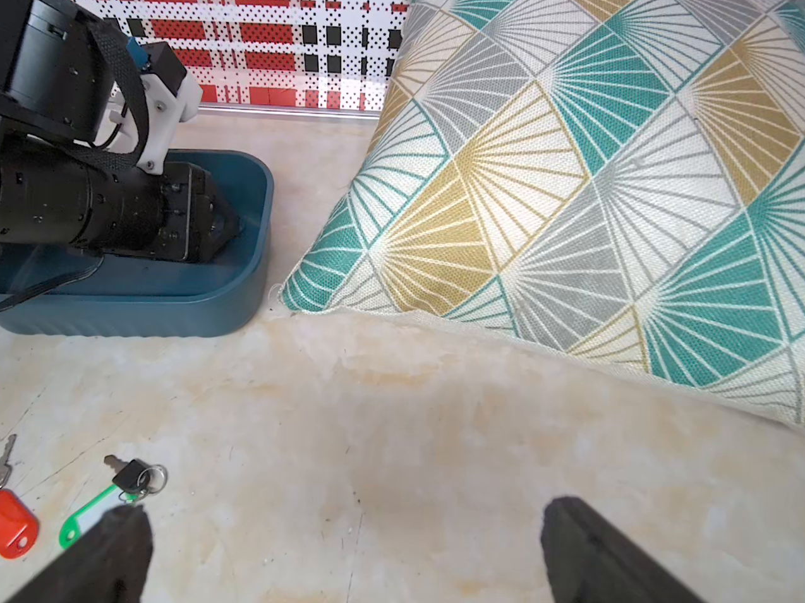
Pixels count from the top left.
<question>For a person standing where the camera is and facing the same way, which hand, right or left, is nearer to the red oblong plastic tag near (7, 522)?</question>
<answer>left</answer>
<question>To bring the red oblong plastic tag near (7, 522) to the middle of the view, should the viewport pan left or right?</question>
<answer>left</answer>
